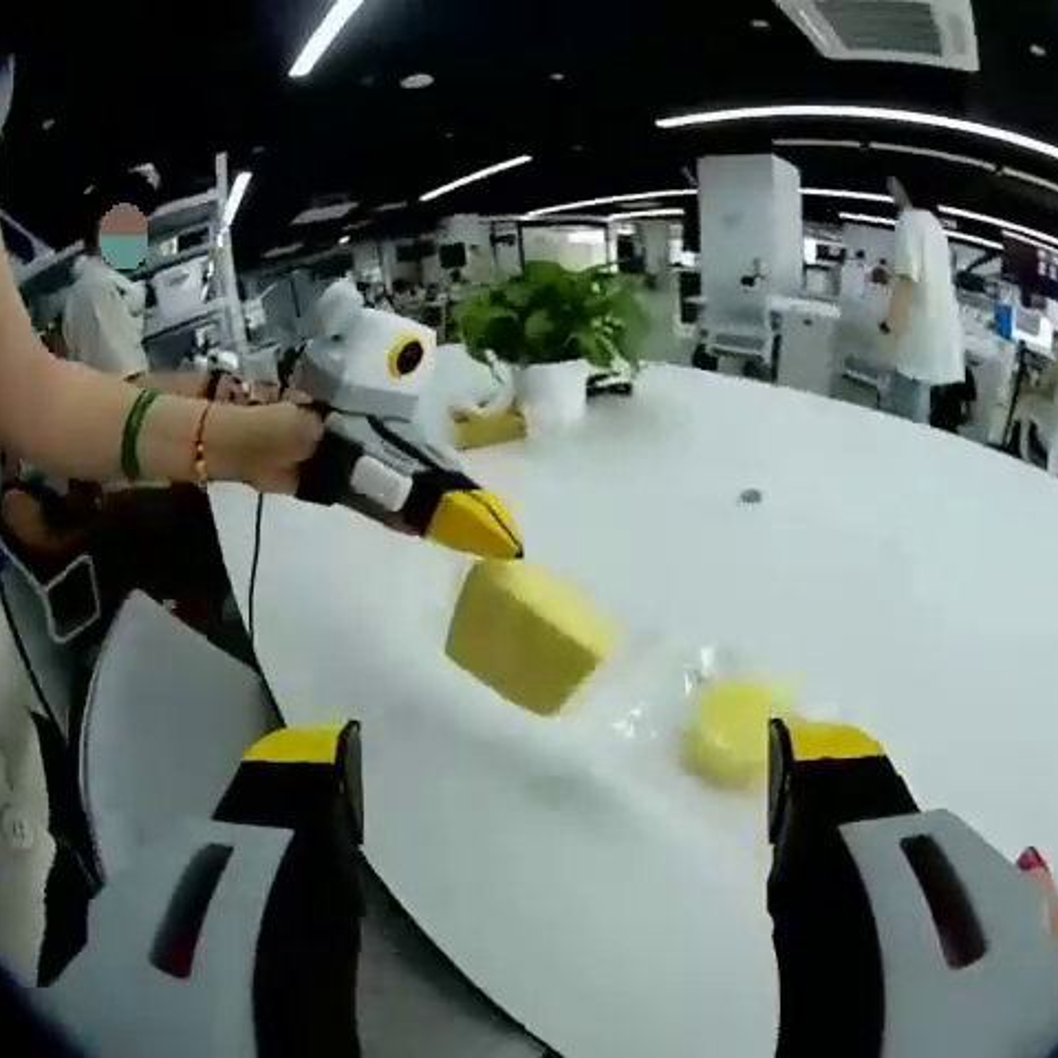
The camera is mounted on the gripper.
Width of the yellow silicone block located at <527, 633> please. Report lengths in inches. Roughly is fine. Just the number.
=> 3
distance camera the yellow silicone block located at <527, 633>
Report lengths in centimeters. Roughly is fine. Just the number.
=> 24
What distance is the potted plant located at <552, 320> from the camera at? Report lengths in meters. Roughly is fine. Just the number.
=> 0.78
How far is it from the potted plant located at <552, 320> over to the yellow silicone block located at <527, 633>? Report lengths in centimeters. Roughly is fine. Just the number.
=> 68
